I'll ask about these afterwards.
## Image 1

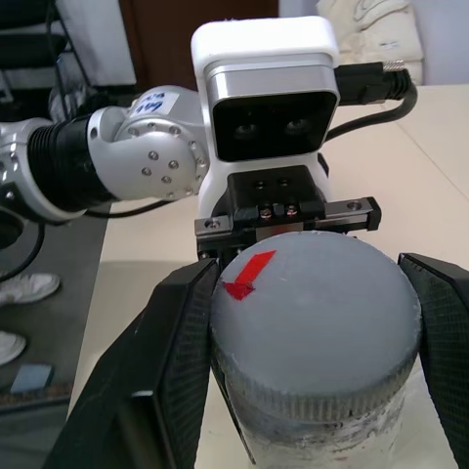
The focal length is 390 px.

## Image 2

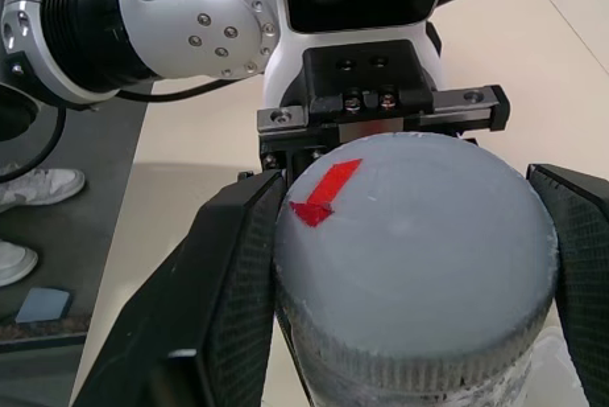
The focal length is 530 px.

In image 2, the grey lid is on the right.
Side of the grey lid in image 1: right.
